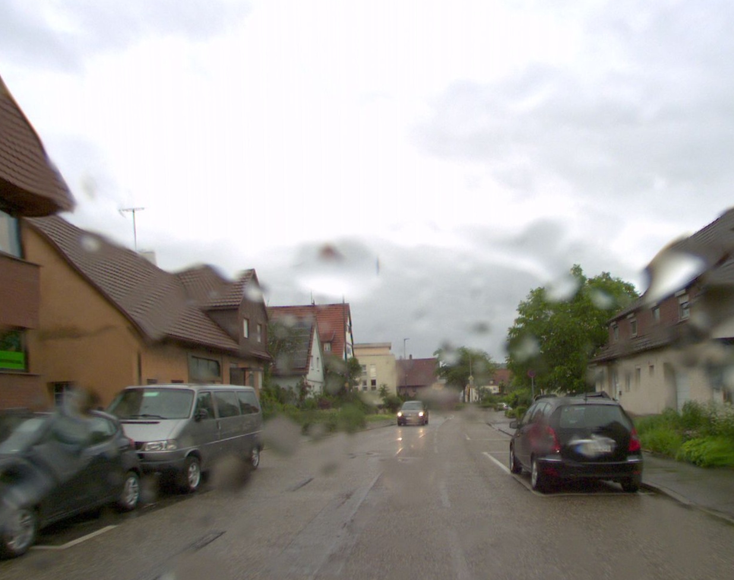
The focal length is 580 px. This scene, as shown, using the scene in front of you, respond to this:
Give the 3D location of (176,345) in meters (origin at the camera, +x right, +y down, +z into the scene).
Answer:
(-7.39, 2.25, 23.06)

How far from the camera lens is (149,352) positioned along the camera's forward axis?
2082 cm

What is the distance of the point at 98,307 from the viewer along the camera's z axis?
20.1 metres

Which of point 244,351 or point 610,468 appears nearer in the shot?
point 610,468

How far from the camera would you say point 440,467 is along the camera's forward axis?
1264cm

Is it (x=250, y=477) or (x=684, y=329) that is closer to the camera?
(x=250, y=477)

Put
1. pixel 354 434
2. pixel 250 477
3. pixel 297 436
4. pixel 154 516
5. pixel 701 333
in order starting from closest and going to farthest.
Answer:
pixel 154 516, pixel 250 477, pixel 701 333, pixel 297 436, pixel 354 434

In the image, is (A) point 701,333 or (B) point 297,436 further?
(B) point 297,436

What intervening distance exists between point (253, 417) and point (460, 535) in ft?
25.9

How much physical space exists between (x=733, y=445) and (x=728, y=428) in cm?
35

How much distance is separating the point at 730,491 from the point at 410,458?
804cm

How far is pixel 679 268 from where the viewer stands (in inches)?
1084

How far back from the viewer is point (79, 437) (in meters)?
7.38

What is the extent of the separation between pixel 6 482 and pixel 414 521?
4.48m

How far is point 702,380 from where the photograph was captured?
17.3m

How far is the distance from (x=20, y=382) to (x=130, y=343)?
5.40 meters

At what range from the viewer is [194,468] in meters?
9.82

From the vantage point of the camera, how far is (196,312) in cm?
2914

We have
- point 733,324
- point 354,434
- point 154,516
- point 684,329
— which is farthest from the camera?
point 354,434

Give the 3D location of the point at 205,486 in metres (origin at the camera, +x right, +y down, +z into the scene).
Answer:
(-2.87, 3.46, 10.03)

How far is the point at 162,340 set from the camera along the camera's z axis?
21.9 meters

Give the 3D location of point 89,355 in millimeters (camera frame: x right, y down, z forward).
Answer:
(-9188, 2266, 19778)

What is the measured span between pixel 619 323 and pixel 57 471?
27.2 m
